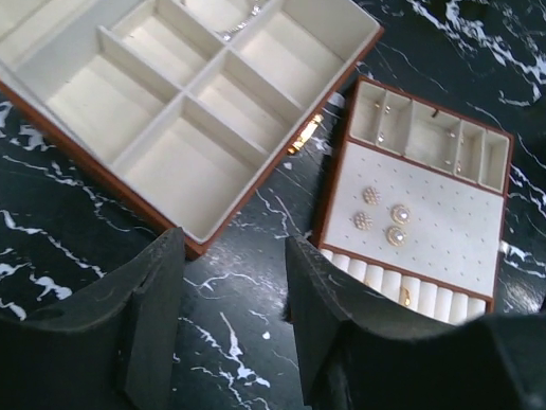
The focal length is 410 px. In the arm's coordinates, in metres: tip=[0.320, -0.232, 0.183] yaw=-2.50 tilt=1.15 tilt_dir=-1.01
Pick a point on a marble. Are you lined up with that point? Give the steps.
Marble: at (5, 221)
Where the gripper would land if it went straight down: (195, 275)
Error right in the image ≈ -0.138 m
Error up in the image ≈ 0.034 m
Image right, in the arm's axes = (cos(yaw), sin(yaw)) = (cos(-2.50), sin(-2.50)) = (-0.801, -0.598)
Image up, in the arm's axes = (-sin(yaw), cos(yaw)) = (0.598, -0.801)
Move = error right · image right + error up · image up = -0.138 · (-0.801, -0.598) + 0.034 · (0.598, -0.801) = (0.131, 0.055) m
Target = tip + move = (0.320, -0.232) + (0.131, 0.055) = (0.451, -0.177) m
Distance to move = √(0.131² + 0.055²) = 0.142 m
Lined up (within 0.02 m)? 0.142 ≥ 0.02, so no
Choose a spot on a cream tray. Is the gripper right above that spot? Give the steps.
Cream tray: at (429, 161)
Where the gripper would land if it went straight down: (195, 275)
Error right in the image ≈ 0.206 m
Error up in the image ≈ 0.105 m
Image right, in the arm's axes = (cos(yaw), sin(yaw)) = (cos(-2.50), sin(-2.50)) = (-0.801, -0.598)
Image up, in the arm's axes = (-sin(yaw), cos(yaw)) = (0.598, -0.801)
Move = error right · image right + error up · image up = 0.206 · (-0.801, -0.598) + 0.105 · (0.598, -0.801) = (-0.102, -0.207) m
Target = tip + move = (0.320, -0.232) + (-0.102, -0.207) = (0.218, -0.439) m
Distance to move = √((-0.102)² + (-0.207)²) = 0.231 m
Lined up (within 0.02 m)? 0.231 ≥ 0.02, so no
